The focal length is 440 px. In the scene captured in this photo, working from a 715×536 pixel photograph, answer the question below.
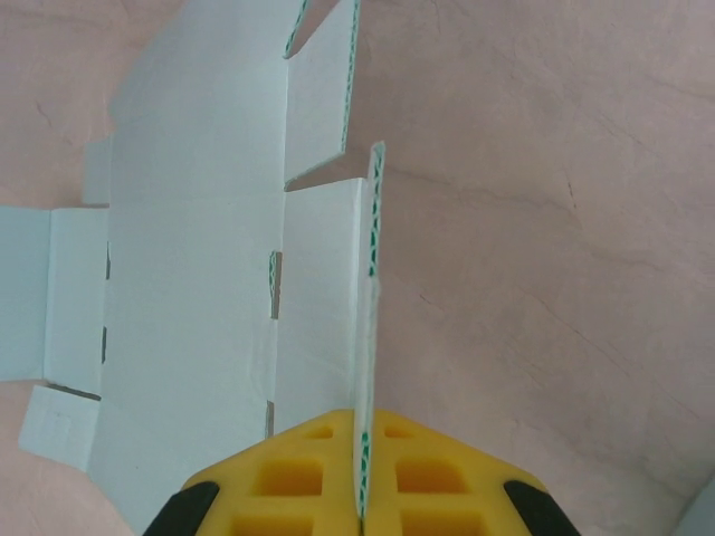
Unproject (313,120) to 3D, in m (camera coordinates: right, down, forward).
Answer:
(-0.010, -0.037, 0.109)

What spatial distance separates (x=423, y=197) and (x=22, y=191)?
10.37 inches

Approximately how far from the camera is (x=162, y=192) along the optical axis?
0.598ft

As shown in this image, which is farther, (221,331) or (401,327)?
(401,327)

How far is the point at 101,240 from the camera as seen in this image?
229mm

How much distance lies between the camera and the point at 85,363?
0.761 feet

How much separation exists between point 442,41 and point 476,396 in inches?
9.59

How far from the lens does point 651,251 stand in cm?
25.5

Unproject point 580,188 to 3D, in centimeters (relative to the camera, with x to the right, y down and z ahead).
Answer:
(14.1, -5.0, 27.0)

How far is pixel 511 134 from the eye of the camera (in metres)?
0.285

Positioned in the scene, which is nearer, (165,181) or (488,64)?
(165,181)

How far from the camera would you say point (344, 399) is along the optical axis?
97 mm

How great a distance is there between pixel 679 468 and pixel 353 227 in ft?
0.759

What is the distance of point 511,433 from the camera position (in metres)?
0.227

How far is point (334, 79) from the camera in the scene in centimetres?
9.9

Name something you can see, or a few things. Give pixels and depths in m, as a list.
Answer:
- blank (190, 279): 0.164 m

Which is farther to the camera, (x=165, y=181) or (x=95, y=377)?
(x=95, y=377)

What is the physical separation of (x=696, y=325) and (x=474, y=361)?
125 mm
